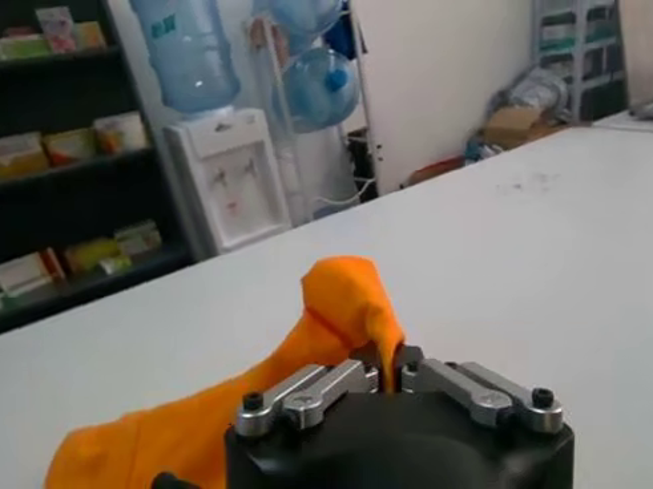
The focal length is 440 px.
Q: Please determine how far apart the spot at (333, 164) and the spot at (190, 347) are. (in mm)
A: 1734 mm.
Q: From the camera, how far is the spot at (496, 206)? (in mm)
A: 600 mm.
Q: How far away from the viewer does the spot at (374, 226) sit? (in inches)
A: 24.6 in.
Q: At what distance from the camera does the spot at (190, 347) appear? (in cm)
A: 44.4 cm.
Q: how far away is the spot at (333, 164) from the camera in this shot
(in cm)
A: 210.0 cm.
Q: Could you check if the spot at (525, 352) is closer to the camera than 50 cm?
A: Yes.
